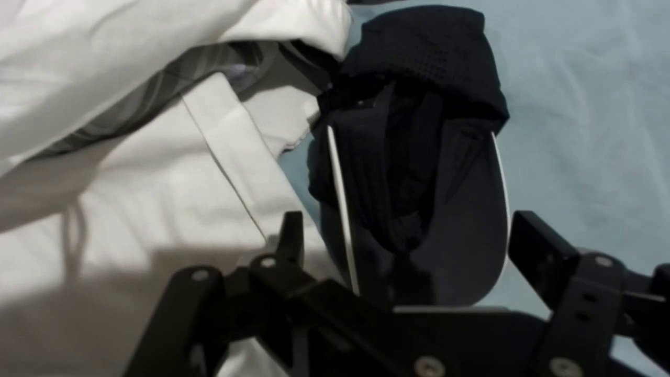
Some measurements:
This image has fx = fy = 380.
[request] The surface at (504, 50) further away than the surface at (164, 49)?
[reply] yes
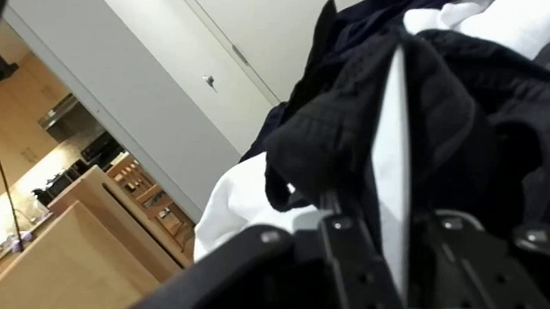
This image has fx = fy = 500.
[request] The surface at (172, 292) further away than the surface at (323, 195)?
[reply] no
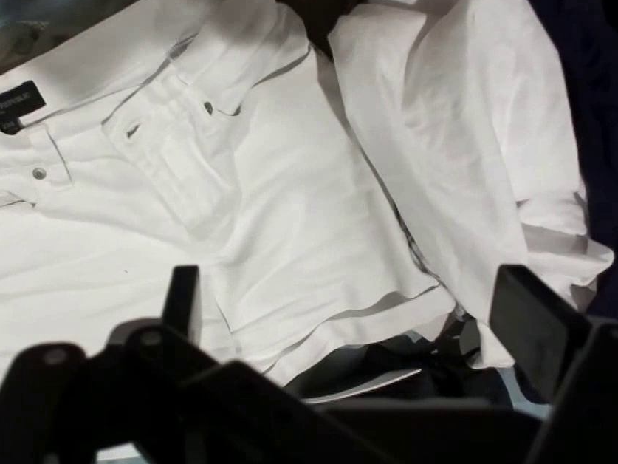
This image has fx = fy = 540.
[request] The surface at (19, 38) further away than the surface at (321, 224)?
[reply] no
